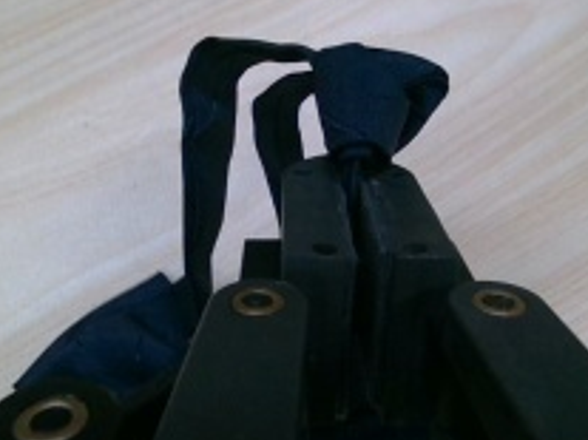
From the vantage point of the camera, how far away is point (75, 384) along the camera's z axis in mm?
67

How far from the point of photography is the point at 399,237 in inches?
3.51

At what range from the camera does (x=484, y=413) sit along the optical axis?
0.067 meters

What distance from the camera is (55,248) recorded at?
0.611 ft

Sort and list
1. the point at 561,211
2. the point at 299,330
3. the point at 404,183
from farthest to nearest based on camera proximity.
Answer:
1. the point at 561,211
2. the point at 404,183
3. the point at 299,330

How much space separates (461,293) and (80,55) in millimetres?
168

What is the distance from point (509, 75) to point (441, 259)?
12.8cm

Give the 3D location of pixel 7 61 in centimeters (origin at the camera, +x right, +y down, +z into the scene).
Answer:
(-9.6, -5.3, 20.5)

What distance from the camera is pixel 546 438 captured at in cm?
5.5

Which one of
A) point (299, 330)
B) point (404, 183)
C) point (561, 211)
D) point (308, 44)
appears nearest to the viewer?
point (299, 330)

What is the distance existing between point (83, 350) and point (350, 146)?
0.101 meters

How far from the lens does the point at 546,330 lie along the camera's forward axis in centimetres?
7.2

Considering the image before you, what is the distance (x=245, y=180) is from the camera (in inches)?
7.40

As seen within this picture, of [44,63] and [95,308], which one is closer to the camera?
[95,308]

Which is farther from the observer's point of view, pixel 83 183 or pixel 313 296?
pixel 83 183

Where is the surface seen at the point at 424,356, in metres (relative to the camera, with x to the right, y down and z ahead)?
(0.018, 0.019, 0.087)

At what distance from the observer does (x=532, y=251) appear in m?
0.177

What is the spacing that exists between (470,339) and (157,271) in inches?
4.98

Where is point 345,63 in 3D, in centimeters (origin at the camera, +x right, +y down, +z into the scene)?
(1.1, -3.2, 12.7)

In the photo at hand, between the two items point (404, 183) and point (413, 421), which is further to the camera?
point (404, 183)

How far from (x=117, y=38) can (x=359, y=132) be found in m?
0.121

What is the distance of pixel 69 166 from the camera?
193mm
